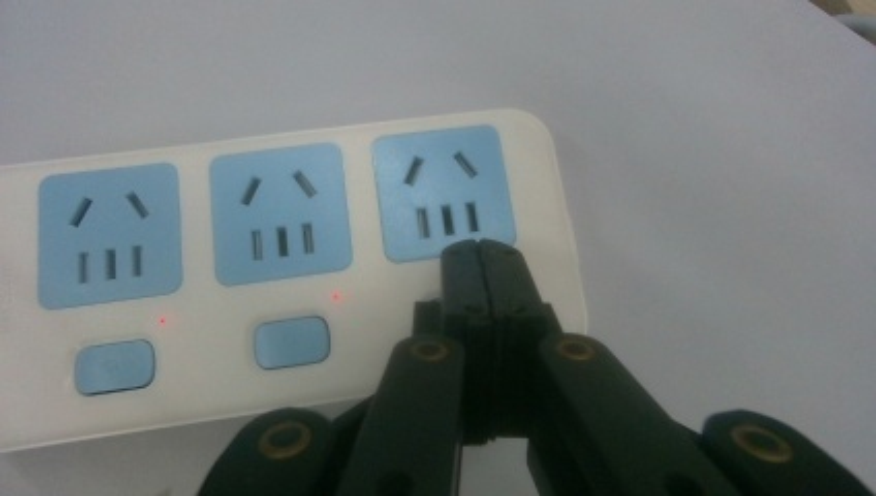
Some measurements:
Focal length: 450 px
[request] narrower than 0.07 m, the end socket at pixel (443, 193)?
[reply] yes
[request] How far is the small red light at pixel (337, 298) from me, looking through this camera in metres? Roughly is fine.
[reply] 0.11
